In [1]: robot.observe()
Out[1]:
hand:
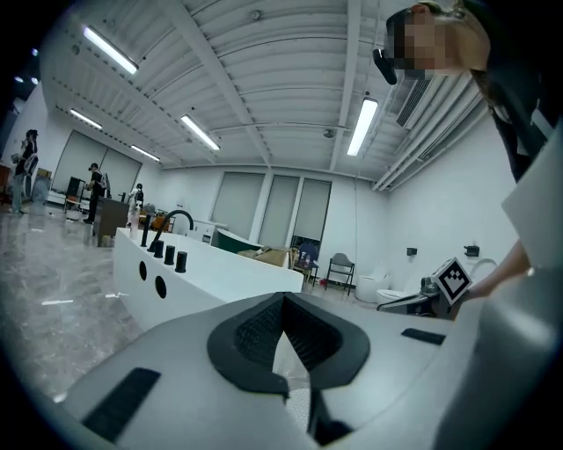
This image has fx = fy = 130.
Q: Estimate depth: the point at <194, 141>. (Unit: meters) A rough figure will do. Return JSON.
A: {"result_m": 2.9}
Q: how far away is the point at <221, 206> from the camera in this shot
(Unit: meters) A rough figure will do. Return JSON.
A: {"result_m": 4.0}
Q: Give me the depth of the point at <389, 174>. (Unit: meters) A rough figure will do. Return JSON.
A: {"result_m": 2.2}
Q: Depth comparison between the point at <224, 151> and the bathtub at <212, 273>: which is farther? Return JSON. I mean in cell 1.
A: {"result": "point at <224, 151>"}
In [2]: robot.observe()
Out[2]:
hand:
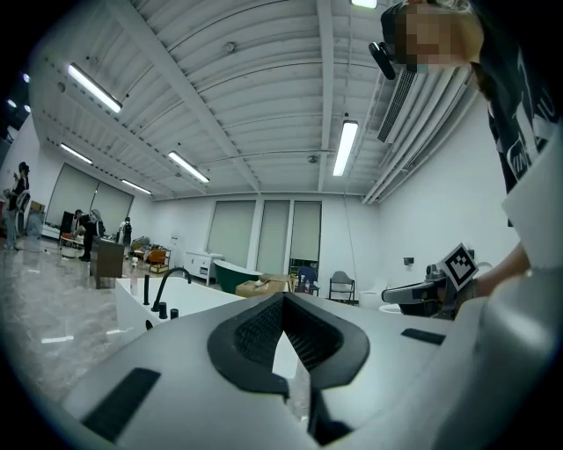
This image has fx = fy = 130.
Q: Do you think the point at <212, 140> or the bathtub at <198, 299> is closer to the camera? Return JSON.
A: {"result": "bathtub at <198, 299>"}
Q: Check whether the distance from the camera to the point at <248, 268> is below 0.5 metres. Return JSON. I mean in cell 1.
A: {"result": false}
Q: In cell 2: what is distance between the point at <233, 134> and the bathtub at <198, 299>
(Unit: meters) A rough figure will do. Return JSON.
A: {"result_m": 2.5}
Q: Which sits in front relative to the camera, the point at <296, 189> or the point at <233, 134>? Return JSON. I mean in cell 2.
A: {"result": "point at <233, 134>"}
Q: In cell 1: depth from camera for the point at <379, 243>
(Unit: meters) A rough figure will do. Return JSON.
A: {"result_m": 2.9}
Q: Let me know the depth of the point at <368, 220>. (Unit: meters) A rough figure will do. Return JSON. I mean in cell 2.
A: {"result_m": 3.2}
